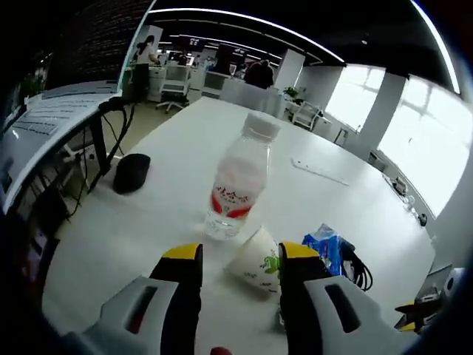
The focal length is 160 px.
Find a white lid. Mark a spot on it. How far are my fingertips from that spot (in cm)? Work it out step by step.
Where the fingertips would meet: at (237, 236), depth: about 12.4 cm
White lid: at (259, 129), depth: about 12.3 cm
Forward = object depth - fingertip depth = 12.3 - 12.4 = -0.1 cm
Right of the fingertips: about 1.7 cm
Down from the fingertips: about -8.9 cm
Distance = sqrt(forward^2 + right^2 + down^2) = sqrt((-0.1)^2 + 1.7^2 + (-8.9)^2) = 9.1 cm
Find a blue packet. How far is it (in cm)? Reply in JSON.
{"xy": [324, 240], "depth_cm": 21.7}
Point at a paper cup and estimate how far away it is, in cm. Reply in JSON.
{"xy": [255, 262], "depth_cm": 14.2}
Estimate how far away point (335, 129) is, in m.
3.350
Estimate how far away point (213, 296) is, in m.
0.143
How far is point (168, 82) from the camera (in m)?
2.186
